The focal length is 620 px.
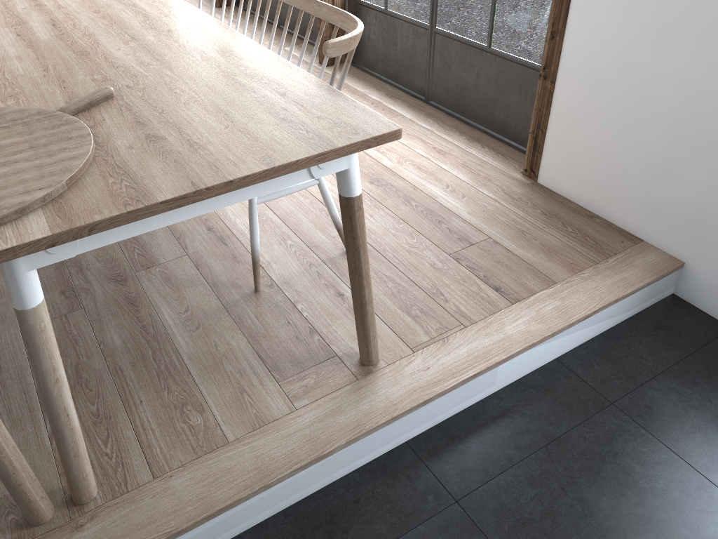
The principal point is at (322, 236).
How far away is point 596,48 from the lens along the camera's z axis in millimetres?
2201

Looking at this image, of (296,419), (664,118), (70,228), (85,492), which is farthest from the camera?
(664,118)

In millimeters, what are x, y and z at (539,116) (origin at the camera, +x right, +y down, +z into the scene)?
(880, -486, 2524)

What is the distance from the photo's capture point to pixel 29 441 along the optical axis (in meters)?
1.64

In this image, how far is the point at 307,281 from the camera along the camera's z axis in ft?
7.07

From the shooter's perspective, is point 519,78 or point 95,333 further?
point 519,78

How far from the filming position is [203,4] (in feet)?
17.4

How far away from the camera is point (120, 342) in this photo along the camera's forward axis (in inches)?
76.2

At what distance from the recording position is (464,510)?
1585 millimetres

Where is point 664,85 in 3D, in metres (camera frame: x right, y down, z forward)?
(1.11, -0.49, 2.03)

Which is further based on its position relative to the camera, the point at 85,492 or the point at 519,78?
the point at 519,78

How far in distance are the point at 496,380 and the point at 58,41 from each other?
1773 mm

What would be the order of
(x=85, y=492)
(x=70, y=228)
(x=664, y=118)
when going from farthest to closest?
(x=664, y=118)
(x=85, y=492)
(x=70, y=228)

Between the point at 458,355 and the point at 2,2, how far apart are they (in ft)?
7.36

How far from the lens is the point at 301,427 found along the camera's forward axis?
165 cm

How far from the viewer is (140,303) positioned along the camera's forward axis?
209 cm

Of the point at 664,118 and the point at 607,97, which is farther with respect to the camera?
the point at 607,97

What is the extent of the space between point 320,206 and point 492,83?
41.7 inches

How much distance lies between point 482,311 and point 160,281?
3.64 ft

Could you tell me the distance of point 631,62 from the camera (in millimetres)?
2103

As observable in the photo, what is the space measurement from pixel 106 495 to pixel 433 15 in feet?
8.50

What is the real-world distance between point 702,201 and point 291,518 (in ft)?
5.36

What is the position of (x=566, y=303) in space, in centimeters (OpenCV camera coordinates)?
(79, 22, 201)
